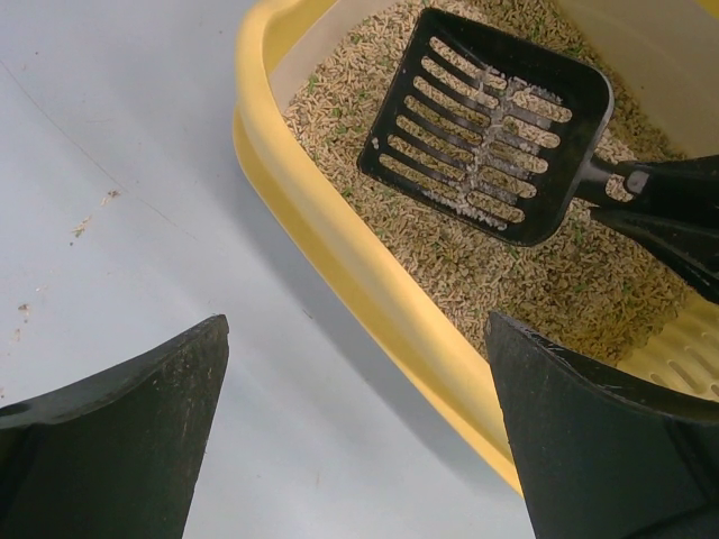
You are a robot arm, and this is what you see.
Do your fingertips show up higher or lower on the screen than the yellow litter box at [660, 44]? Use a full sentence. In the picture, the fingertips appear lower than the yellow litter box at [660, 44].
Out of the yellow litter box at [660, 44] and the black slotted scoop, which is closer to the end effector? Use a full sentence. Of the black slotted scoop and the yellow litter box, the fingertips are closer to the black slotted scoop.
